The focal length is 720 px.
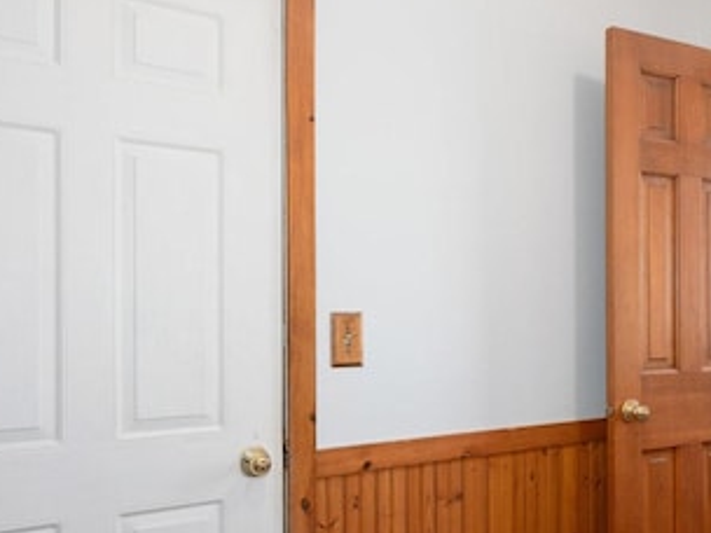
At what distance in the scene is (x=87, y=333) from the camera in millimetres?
1691

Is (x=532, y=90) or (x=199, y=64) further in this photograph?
(x=532, y=90)

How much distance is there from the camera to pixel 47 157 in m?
1.68

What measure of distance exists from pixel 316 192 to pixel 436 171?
1.24 feet

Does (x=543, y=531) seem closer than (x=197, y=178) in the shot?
No

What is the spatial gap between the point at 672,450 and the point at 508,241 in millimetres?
849

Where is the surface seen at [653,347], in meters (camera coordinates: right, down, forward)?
(0.94, 0.25, 2.12)

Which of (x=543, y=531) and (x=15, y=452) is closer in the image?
(x=15, y=452)

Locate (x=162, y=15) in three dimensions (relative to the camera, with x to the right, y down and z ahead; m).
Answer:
(-0.42, -0.57, 1.80)

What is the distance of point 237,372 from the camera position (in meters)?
1.81

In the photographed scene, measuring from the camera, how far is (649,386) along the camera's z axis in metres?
2.07

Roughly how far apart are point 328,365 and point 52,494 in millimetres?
665

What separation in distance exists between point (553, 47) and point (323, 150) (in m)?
0.89

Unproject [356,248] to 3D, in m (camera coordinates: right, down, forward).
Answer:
(0.01, -0.04, 1.95)

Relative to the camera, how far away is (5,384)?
1.63m

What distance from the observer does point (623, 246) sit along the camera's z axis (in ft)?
6.75

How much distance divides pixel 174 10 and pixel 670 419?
1775mm

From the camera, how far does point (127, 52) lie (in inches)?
69.6

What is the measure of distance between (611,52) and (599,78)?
24 centimetres

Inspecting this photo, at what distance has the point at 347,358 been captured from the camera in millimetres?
1911

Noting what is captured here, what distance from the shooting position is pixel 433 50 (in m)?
2.10
